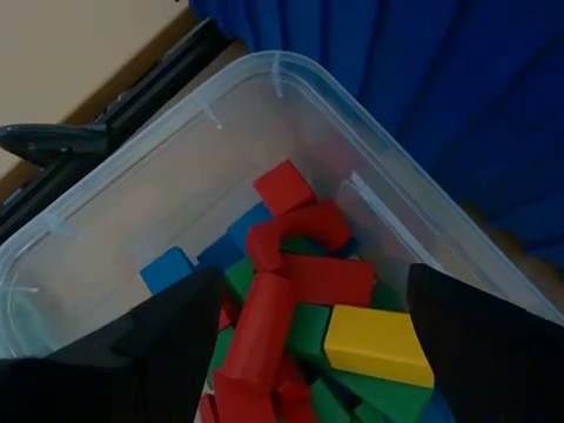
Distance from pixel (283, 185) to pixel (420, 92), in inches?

~3.9 inches

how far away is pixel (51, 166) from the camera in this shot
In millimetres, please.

~340 millimetres

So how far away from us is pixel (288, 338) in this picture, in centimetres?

~22.9 centimetres

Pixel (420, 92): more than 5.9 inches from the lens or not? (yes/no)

Yes

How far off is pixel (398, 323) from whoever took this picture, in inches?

~8.4 inches

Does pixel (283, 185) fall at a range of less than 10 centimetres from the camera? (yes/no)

No

